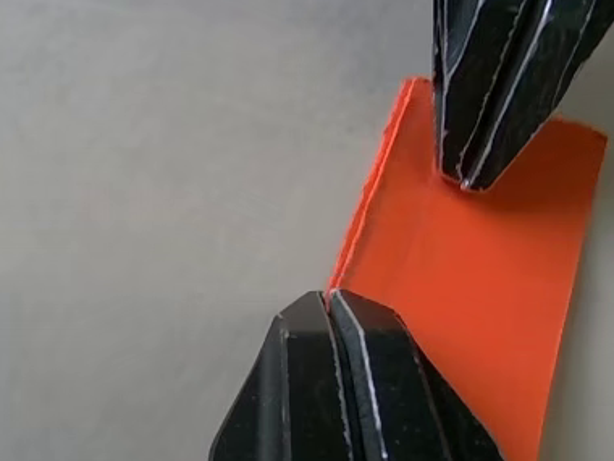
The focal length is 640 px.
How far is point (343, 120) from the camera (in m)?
0.118
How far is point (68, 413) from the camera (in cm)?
9.5
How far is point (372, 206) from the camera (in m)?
0.112
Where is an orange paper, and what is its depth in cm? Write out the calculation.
Position in the image: (474, 267)
Opposite edges: (338, 259), (566, 308)
Span in pixels = √((566 - 338)² + (308 - 259)²) = 233 px
Actual span ≈ 3.8 cm
Distance = focal length × actual span / span in pixels = 640 × 3.8 / 233 = 10.4 cm
